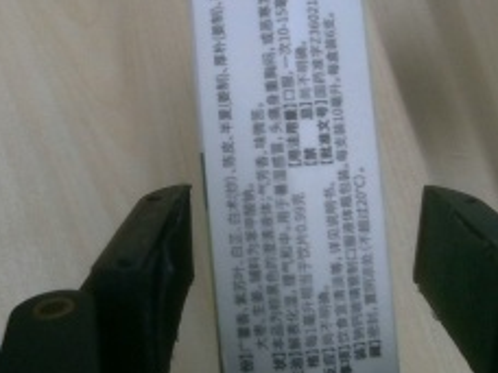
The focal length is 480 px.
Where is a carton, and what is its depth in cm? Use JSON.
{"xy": [291, 90], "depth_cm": 7.3}
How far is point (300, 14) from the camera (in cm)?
7.3
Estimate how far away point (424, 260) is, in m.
0.10
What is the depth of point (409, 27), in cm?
16.9
